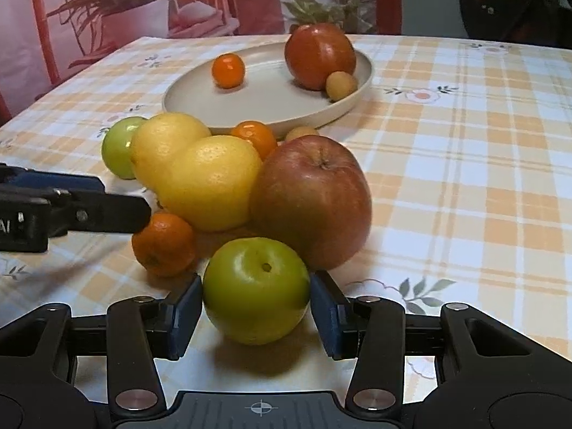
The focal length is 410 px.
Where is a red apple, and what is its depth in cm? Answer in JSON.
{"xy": [309, 195], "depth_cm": 17.5}
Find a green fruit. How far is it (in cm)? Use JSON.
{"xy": [255, 280], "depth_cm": 13.1}
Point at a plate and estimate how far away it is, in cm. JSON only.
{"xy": [267, 97], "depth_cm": 37.7}
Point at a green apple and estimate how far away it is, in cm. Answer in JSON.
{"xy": [117, 141], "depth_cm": 29.3}
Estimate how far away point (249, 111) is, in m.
0.361
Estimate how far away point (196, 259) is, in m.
0.228
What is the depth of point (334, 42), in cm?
33.9
